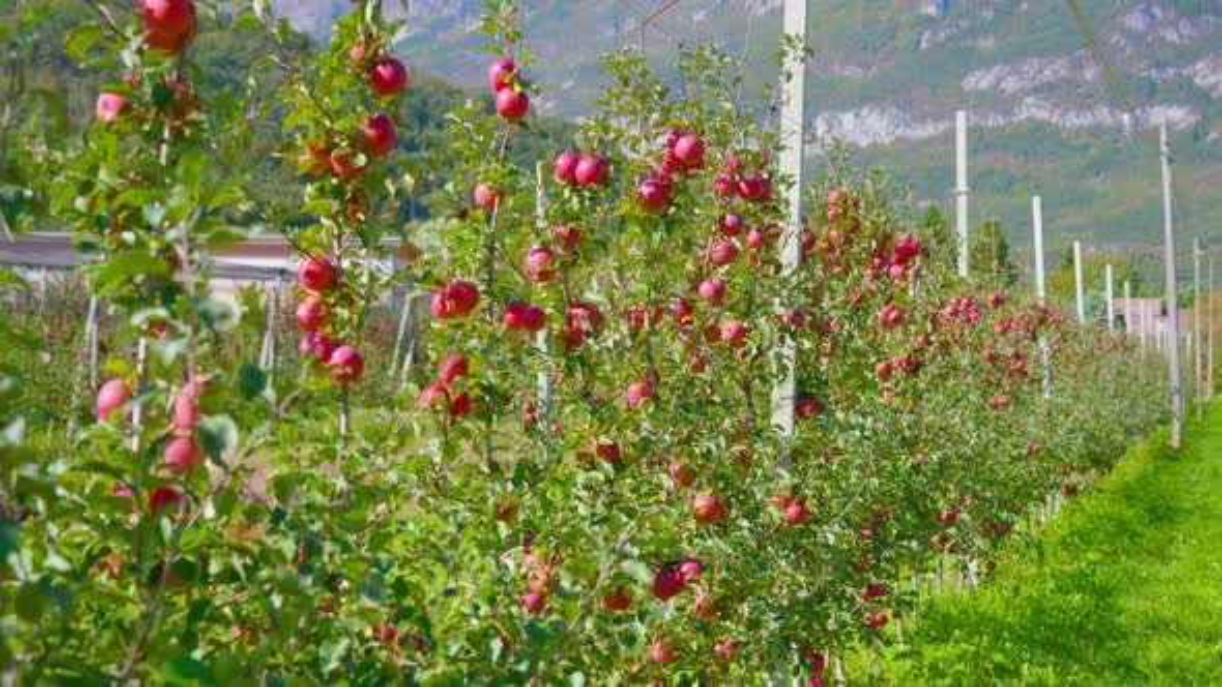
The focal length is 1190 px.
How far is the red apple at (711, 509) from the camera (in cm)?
271.5
